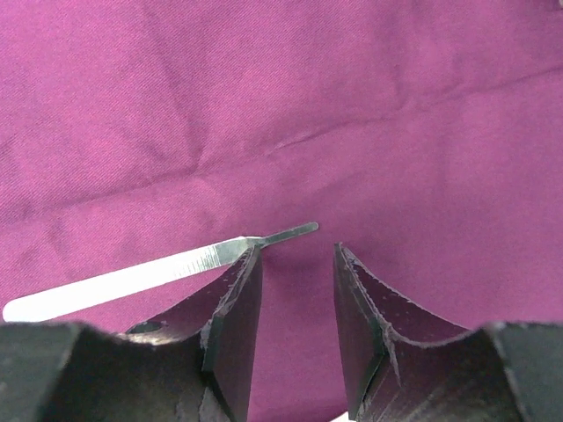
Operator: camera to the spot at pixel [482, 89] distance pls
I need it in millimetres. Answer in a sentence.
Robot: Looking through the camera, the spot at pixel [482, 89] is about 156 mm away.
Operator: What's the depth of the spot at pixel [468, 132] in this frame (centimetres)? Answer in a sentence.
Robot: Looking through the camera, the spot at pixel [468, 132] is about 15.8 cm away.
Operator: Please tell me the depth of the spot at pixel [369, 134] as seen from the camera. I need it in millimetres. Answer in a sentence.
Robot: The estimated depth of the spot at pixel [369, 134] from the camera is 154 mm.
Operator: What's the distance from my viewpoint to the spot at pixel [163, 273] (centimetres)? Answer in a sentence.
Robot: From the viewpoint of this photo, the spot at pixel [163, 273] is 15.3 cm away.
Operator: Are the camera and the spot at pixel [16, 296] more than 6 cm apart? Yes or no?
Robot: yes
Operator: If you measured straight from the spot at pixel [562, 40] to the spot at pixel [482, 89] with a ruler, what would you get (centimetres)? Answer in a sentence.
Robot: The real-world distance between the spot at pixel [562, 40] and the spot at pixel [482, 89] is approximately 4.3 cm.
